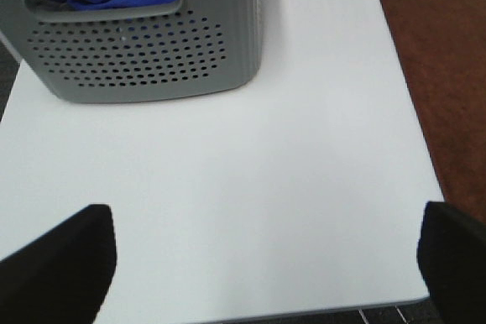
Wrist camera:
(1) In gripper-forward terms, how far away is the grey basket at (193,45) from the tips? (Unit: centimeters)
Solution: 27.8 centimeters.
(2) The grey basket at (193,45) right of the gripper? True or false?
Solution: False.
